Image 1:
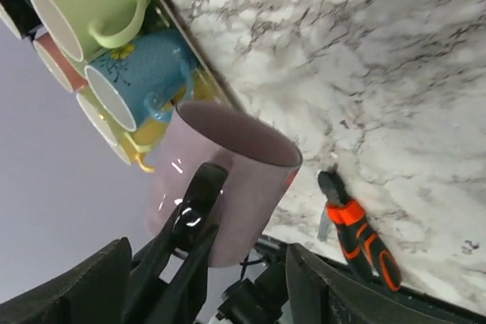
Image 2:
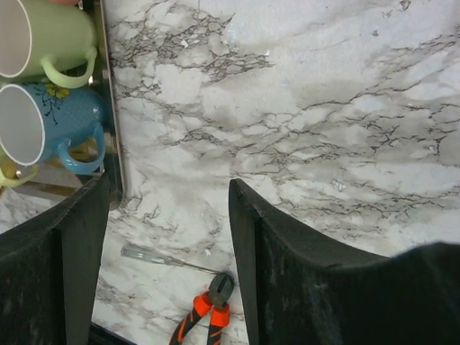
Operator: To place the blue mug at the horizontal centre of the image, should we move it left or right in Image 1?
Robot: right
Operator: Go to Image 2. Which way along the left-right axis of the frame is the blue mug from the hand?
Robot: left
